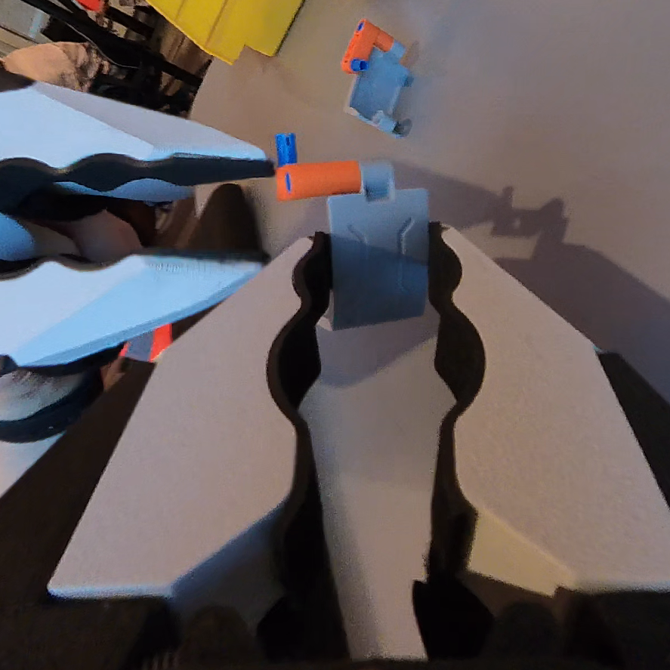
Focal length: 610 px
Operator: How far into the scene is the surface at [625, 251], counting from the camera? Measure in millimeters. Use a full sentence.
Robot: The camera is separated from the surface at [625, 251] by 151 millimetres.
Operator: How far is it from the surface at [625, 251] over to the surface at [73, 501]? Measure in millimeters. Use a full sentence.
Robot: Measured in 3D, the distance from the surface at [625, 251] to the surface at [73, 501] is 137 millimetres.
Operator: How far off is the surface at [566, 215] from whoever took this picture? Measure in millimeters. Use a full sentence.
Robot: The surface at [566, 215] appears at a camera distance of 171 millimetres.
Operator: Now determine: the surface at [599, 210] or the surface at [128, 262], which is farther from the camera? Use a full sentence.
Robot: Between the surface at [599, 210] and the surface at [128, 262], the greater distance from the camera belongs to the surface at [599, 210].
Operator: How far is the surface at [489, 35] from where the picture was taken? Measure in millimeters. Use a full sentence.
Robot: The camera is separated from the surface at [489, 35] by 228 millimetres.
